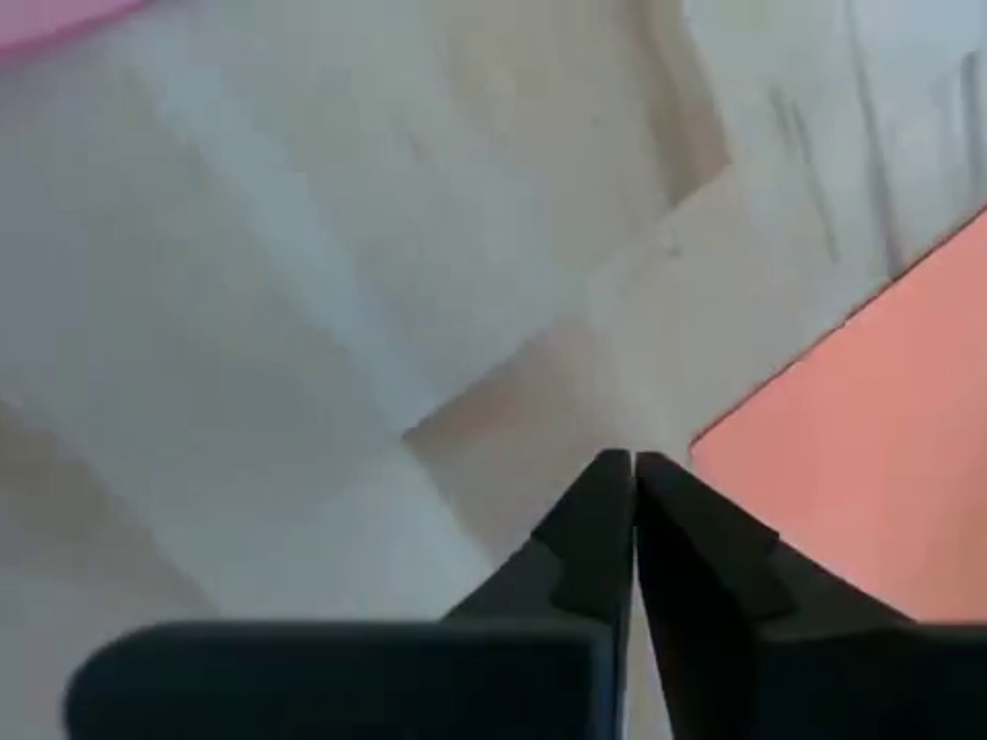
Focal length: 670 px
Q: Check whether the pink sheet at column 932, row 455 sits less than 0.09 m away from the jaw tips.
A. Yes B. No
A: B. No
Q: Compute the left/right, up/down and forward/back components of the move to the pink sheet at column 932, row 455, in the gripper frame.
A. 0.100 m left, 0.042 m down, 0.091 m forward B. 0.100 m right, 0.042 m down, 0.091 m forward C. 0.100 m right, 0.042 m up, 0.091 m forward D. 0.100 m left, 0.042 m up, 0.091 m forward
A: B. 0.100 m right, 0.042 m down, 0.091 m forward
